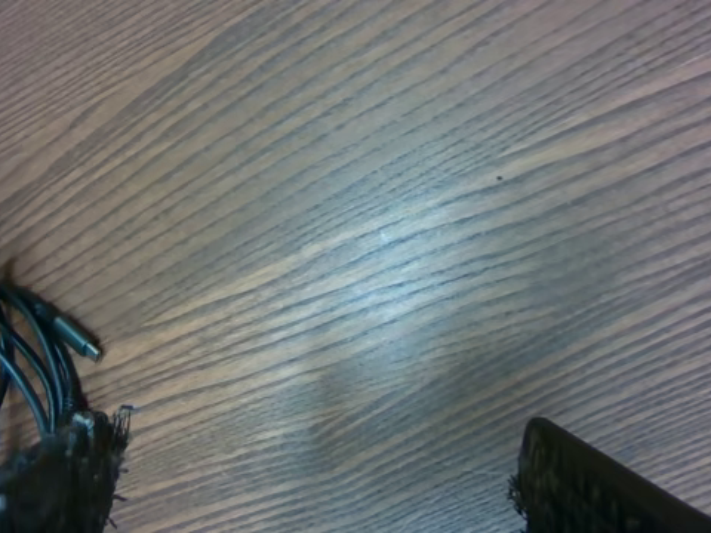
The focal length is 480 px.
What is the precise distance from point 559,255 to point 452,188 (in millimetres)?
51

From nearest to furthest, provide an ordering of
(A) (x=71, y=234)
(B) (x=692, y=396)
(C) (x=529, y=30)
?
(B) (x=692, y=396) → (C) (x=529, y=30) → (A) (x=71, y=234)

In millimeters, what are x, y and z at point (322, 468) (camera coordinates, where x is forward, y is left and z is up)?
(203, 14, -86)

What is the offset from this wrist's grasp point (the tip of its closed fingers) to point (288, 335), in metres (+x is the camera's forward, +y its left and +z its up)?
(0.117, 0.024, 0.004)

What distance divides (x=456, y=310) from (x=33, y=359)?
0.202 m

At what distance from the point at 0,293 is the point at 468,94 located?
0.247 meters

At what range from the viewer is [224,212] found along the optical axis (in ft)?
0.733

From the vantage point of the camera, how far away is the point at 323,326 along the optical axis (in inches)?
8.27

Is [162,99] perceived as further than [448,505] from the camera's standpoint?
Yes

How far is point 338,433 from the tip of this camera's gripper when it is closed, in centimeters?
11.5

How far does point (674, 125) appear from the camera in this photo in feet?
0.649

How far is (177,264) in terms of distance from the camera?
22.4 cm

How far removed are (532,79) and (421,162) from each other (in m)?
0.058

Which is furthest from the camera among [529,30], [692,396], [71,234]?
[71,234]

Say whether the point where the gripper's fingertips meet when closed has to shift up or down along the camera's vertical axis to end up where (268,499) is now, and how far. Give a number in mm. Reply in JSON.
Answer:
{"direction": "down", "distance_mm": 66}

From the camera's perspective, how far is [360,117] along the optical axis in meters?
0.218

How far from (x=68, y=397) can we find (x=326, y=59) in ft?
0.662

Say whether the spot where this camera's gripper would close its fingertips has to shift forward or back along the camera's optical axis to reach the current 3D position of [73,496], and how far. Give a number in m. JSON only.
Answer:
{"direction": "back", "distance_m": 0.023}

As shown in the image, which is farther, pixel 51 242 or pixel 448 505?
pixel 51 242

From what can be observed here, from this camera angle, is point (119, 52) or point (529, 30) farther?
point (119, 52)

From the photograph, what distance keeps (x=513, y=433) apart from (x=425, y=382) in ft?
0.126

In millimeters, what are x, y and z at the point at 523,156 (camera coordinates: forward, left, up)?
(205, -70, 46)

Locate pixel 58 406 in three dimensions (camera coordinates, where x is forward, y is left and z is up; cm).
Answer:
(21.8, 14.0, -6.6)

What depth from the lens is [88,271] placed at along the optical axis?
231mm

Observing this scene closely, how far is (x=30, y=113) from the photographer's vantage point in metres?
0.247

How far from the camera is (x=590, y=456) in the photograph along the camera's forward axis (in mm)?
77

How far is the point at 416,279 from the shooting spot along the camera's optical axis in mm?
206
